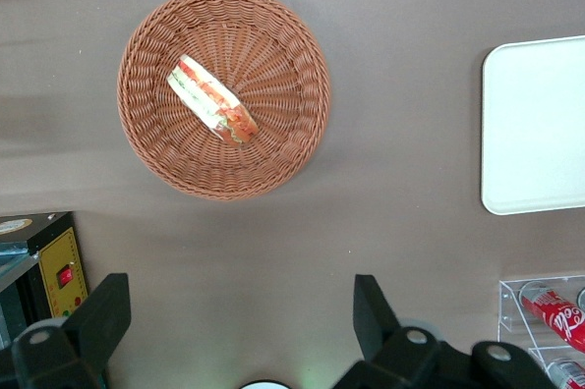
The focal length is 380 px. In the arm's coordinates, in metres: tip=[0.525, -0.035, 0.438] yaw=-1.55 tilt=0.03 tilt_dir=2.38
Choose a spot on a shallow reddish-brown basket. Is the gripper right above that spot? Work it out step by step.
Shallow reddish-brown basket: at (151, 154)
Where the gripper would land: (268, 141)
Error right in the image: about -0.169 m
Error up in the image: about -0.013 m
Image right, in the arm's axes = (cos(yaw), sin(yaw)) = (cos(-1.55), sin(-1.55)) = (0.021, -1.000)
Image up, in the arm's axes = (-sin(yaw), cos(yaw)) = (1.000, 0.021)
Move = error right * image right + error up * image up = -0.169 * (0.021, -1.000) + (-0.013) * (1.000, 0.021) = (-0.017, 0.169) m
New position = tip + move = (0.525, -0.035) + (-0.017, 0.169) = (0.508, 0.134) m
Distance to move = sqrt((-0.017)^2 + 0.169^2) = 0.170 m
Lined up (within 0.02 m)? 0.170 >= 0.02, so no
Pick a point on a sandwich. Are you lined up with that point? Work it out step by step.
Sandwich: at (213, 101)
Where the gripper would land: (268, 141)
Error right in the image: about -0.064 m
Error up in the image: about 0.064 m
Image right, in the arm's axes = (cos(yaw), sin(yaw)) = (cos(-1.55), sin(-1.55)) = (0.021, -1.000)
Image up, in the arm's axes = (-sin(yaw), cos(yaw)) = (1.000, 0.021)
Move = error right * image right + error up * image up = -0.064 * (0.021, -1.000) + 0.064 * (1.000, 0.021) = (0.063, 0.065) m
New position = tip + move = (0.525, -0.035) + (0.063, 0.065) = (0.588, 0.030) m
Distance to move = sqrt(0.063^2 + 0.065^2) = 0.091 m
Lined up (within 0.02 m)? 0.091 >= 0.02, so no
